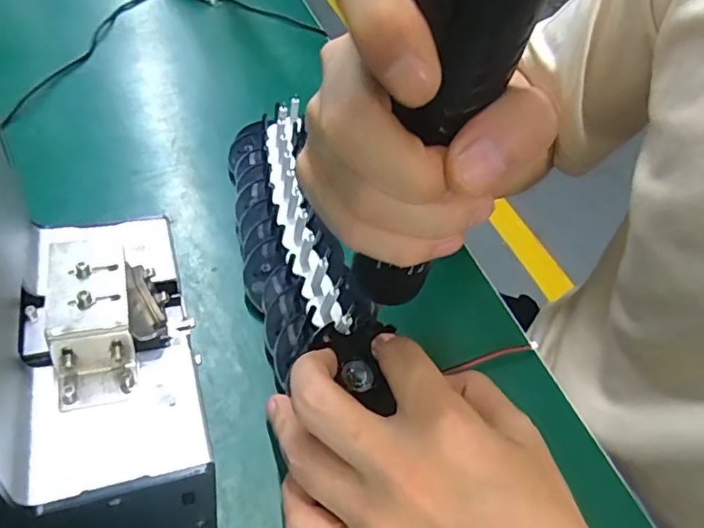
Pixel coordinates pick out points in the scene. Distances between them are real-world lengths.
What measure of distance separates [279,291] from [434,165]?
6.89 inches

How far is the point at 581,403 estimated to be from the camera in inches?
13.71

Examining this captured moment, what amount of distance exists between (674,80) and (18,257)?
0.303 metres

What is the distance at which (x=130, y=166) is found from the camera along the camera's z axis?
15.35 inches

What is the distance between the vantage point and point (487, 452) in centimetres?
19.8

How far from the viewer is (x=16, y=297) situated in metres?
0.206

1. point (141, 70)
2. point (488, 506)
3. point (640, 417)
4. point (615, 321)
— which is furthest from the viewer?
point (141, 70)

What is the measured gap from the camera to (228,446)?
262 mm

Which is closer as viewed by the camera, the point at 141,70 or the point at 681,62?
the point at 681,62

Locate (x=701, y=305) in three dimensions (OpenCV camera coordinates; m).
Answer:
(0.162, 0.019, 0.251)

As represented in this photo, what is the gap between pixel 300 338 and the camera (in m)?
0.298

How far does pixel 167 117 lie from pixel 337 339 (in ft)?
0.886

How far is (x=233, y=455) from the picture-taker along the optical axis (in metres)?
0.260

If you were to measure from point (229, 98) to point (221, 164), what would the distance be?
100 millimetres

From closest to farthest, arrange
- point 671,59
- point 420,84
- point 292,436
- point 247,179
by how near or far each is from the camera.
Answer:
point 420,84
point 292,436
point 671,59
point 247,179

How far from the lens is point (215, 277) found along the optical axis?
33.1 cm

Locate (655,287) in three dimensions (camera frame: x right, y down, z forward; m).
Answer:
(0.157, 0.012, 0.281)

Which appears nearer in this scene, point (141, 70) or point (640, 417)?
point (640, 417)

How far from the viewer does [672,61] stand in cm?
26.3

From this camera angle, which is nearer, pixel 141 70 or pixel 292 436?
pixel 292 436

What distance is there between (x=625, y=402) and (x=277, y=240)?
0.754 feet

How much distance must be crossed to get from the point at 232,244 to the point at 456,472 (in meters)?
0.212

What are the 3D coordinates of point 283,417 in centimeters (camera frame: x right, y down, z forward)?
(-3.2, 7.1, 25.5)
